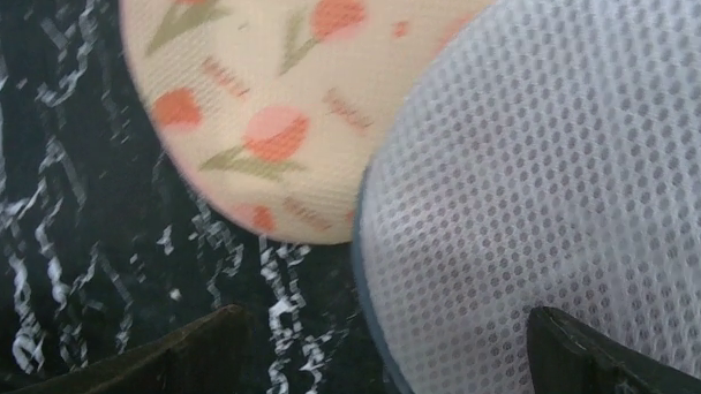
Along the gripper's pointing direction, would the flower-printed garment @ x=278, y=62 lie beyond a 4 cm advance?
yes
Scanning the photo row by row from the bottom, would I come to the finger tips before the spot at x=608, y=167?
yes
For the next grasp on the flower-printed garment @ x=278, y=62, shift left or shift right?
left
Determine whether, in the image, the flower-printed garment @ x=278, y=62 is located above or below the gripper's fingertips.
above
